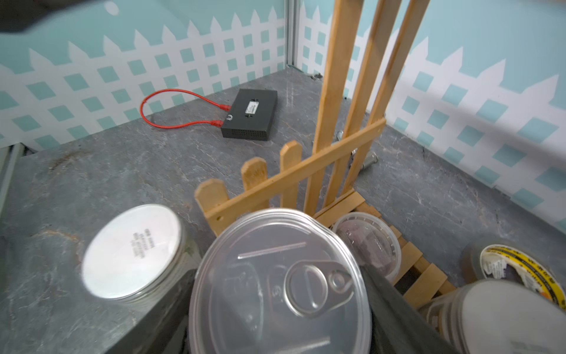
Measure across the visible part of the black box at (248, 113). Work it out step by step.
Real size: about 10.3 cm
Opposite edges: (228, 112), (273, 115)
Size in pixels = sqrt((273 - 228)^2 + (115 - 112)^2) = 45 px
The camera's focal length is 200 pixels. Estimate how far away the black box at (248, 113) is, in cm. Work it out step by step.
Distance = focal length * real size / size in pixels = 200 * 10.3 / 45 = 45.8 cm
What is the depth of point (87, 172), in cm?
37.7
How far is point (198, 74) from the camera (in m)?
0.56
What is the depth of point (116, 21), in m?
0.41
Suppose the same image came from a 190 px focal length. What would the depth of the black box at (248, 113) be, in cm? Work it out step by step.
Distance = focal length * real size / size in pixels = 190 * 10.3 / 45 = 43.5 cm
